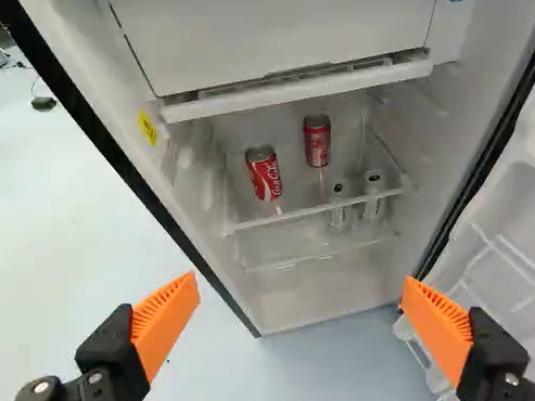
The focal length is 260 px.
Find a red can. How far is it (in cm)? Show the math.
Pixel: (263, 166)
Edges: (257, 146), (271, 200)
Span in the image = sqrt((271 - 257)^2 + (200 - 146)^2) = 56 px
Physical span ≈ 10.9 cm
Depth = focal length * physical span / span in the image = 260 * 10.9 / 56 = 50.6 cm
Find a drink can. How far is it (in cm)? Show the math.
Pixel: (373, 179)
Edges: (373, 169), (373, 221)
Span in the image = 221 - 169 = 52 px
Physical span ≈ 12.7 cm
Depth = focal length * physical span / span in the image = 260 * 12.7 / 52 = 63.5 cm
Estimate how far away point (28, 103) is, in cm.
201.3
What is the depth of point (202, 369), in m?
0.708
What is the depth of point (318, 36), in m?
0.283
